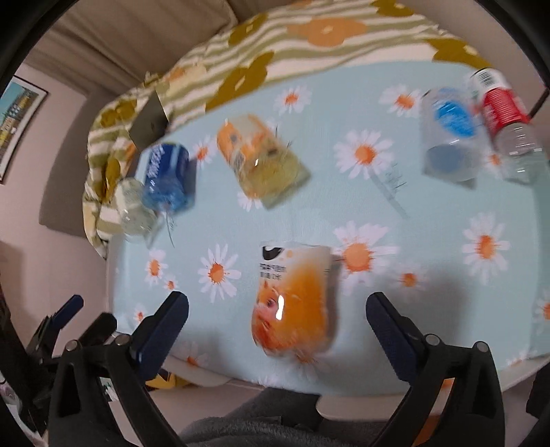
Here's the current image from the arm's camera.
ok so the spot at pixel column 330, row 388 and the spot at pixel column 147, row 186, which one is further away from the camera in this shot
The spot at pixel column 147, row 186, by depth.
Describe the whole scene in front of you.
A light blue table with a daisy pattern holds several cups and bottles, some lying on their sides, including an orange one near the middle. Black gripper fingers reach in from the lower left and lower right. Behind the table is fabric with a yellow, green and white pattern.
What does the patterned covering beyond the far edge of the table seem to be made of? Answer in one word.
Fabric
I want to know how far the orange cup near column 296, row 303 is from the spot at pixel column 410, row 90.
Looks like 27.6 centimeters.
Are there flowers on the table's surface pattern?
Yes, white daisies.
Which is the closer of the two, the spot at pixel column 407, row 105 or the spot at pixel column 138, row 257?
I'd say the spot at pixel column 407, row 105.
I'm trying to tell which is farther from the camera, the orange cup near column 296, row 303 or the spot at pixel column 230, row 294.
The spot at pixel column 230, row 294 is farther.
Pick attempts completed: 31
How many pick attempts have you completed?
I have completed 31 pick attempts.
